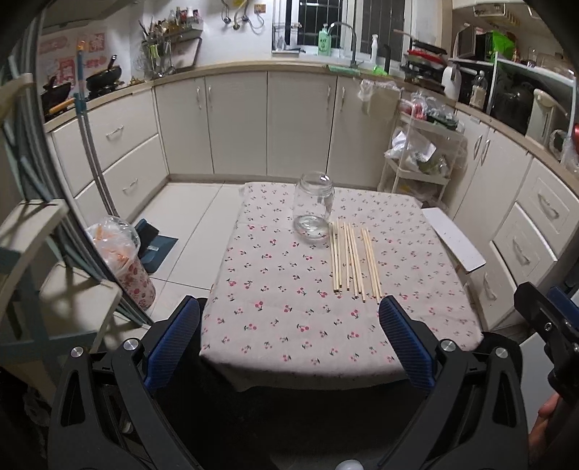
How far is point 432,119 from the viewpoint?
0.805 meters

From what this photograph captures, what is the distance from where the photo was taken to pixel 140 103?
3.059ft

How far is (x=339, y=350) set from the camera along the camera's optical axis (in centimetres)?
29.4

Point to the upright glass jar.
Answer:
(313, 205)

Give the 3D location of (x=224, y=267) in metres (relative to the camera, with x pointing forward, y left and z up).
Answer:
(0.405, 0.119, -0.060)

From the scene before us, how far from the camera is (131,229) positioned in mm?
598

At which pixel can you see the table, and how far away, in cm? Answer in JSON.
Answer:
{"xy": [252, 347], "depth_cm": 29.3}

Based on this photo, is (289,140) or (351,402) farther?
(289,140)

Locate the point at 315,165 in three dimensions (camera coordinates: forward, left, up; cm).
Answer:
(132.9, -16.8, 43.5)

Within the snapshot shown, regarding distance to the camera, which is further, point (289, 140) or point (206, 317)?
point (289, 140)

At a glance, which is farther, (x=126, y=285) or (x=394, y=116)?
(x=394, y=116)

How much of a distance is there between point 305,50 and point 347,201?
1.480 metres

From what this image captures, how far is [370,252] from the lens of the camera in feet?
1.485

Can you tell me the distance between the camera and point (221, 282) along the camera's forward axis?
377mm

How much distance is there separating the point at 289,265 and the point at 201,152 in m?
1.227

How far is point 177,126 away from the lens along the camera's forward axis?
1192 mm

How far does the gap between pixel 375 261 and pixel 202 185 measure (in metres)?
1.342

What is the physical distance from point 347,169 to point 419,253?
97.6 centimetres

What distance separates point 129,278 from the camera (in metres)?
0.625
